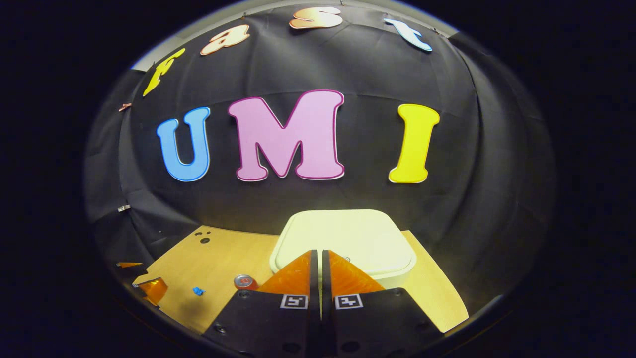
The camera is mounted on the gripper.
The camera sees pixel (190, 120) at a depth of 38 cm.
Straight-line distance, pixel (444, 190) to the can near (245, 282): 76 cm.
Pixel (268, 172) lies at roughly 49 cm from the camera.
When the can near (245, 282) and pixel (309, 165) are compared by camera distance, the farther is pixel (309, 165).
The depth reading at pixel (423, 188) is 50 cm.
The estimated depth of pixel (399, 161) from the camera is 45 cm.
